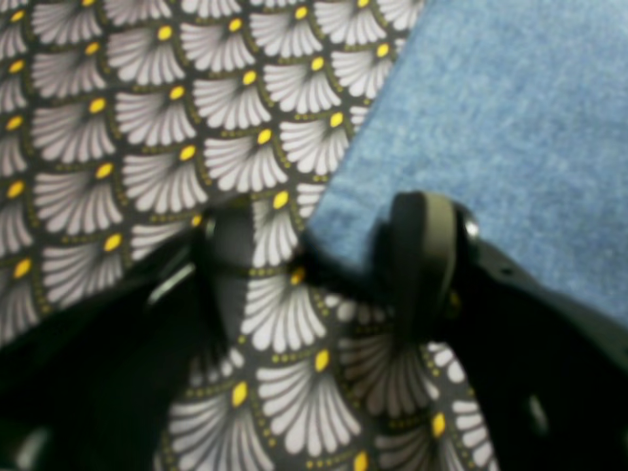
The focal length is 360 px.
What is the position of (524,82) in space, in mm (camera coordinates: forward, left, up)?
(143, -87, 63)

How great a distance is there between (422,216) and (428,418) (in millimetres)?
63

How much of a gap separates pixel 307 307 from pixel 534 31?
0.499ft

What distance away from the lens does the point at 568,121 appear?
13.7 cm

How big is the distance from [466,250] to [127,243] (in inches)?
4.08

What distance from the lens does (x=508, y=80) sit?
0.14 metres

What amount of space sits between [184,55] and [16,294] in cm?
10.3

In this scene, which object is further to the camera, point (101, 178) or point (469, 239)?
point (101, 178)

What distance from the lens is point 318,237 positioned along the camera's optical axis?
0.377ft

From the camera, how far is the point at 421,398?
0.11 meters

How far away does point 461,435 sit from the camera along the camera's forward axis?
10.4 cm

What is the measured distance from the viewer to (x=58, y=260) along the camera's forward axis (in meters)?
0.12

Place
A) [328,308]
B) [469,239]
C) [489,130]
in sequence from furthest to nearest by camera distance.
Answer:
[489,130]
[328,308]
[469,239]

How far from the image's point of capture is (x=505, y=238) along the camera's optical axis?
12.2cm

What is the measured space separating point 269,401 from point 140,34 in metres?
0.15

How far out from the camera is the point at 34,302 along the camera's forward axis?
11.1cm

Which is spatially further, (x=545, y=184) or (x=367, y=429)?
(x=545, y=184)

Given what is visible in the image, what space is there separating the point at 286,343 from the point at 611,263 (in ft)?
0.38

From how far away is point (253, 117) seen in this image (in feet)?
0.45

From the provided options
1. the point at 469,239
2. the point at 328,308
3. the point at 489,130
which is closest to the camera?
the point at 469,239

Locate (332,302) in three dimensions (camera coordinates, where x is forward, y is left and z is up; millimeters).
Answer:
(116, -6, -22)

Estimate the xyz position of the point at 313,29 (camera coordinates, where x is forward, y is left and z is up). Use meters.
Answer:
(0.150, 0.000, 0.087)
